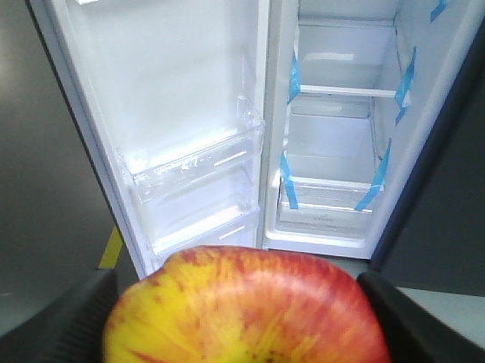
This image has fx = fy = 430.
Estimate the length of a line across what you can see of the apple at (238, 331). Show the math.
True span ≈ 6.7 cm
Edges: (105, 331), (381, 331)
Span in the image = 381 - 105 = 276 px
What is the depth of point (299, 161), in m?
1.351
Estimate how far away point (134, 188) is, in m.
0.699
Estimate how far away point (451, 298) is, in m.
1.187
